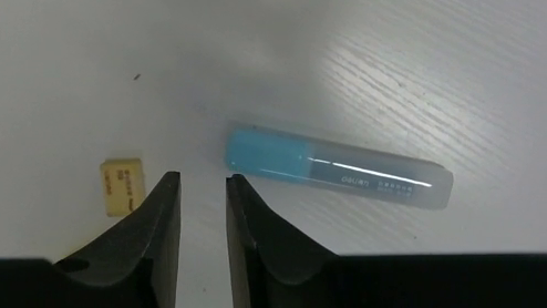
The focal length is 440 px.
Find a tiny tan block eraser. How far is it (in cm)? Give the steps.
Position in the image: (122, 185)
Opposite edges: (103, 189), (144, 184)
Span in the image = √((144 - 103)² + (189 - 184)²) = 41 px
Actual span ≈ 2.4 cm
Distance = focal length · actual span / span in the image = 440 · 2.4 / 41 = 25.8 cm
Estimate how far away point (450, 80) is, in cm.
22.1
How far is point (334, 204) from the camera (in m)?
0.24
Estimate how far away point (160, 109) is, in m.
0.25
